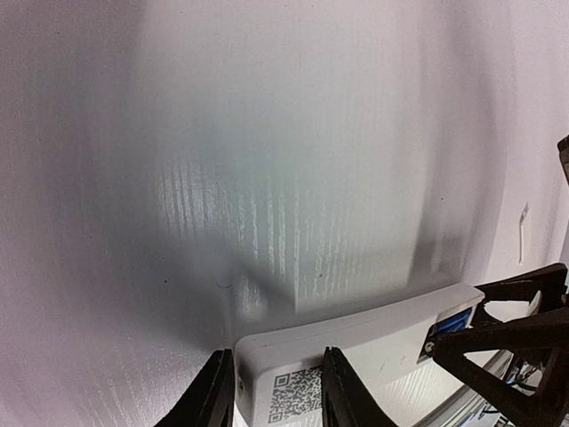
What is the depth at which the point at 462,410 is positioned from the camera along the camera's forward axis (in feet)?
0.836

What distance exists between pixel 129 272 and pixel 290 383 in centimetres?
6.4

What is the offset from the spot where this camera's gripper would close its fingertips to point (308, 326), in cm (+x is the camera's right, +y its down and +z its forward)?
(1.3, -0.7, 1.7)

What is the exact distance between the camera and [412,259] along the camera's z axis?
13.7 cm

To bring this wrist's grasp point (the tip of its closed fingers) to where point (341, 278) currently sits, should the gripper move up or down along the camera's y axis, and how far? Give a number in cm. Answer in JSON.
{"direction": "up", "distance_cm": 2.5}

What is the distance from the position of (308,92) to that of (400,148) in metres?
0.049

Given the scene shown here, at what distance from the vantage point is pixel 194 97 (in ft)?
0.256

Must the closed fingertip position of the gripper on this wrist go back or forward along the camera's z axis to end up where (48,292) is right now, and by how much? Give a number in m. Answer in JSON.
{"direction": "back", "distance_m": 0.024}

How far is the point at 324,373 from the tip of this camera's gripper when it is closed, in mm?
17

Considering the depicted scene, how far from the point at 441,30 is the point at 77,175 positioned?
0.165 metres

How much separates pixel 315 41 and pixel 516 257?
282 mm

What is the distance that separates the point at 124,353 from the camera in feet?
0.271

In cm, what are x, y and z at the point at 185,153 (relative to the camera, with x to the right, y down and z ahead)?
(-2.5, -1.5, 8.0)

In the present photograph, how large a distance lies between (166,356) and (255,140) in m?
0.077

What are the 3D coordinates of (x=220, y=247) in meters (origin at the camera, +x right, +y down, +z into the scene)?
(-0.017, 0.012, 0.091)

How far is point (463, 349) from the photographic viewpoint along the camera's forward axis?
11.8cm

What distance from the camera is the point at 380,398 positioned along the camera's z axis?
0.160 metres

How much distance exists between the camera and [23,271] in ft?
0.211

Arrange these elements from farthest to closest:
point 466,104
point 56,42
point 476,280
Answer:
point 476,280
point 466,104
point 56,42

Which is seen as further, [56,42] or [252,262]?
[252,262]

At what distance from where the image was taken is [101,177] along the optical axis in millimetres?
71

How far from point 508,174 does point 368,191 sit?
6.13 inches

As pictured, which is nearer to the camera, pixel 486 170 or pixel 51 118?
pixel 51 118

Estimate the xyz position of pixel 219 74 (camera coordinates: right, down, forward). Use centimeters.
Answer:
(-1.6, -3.8, 8.0)

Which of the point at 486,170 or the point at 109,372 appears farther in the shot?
the point at 486,170

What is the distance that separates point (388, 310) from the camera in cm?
12.5

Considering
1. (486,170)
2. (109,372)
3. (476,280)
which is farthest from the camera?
(476,280)
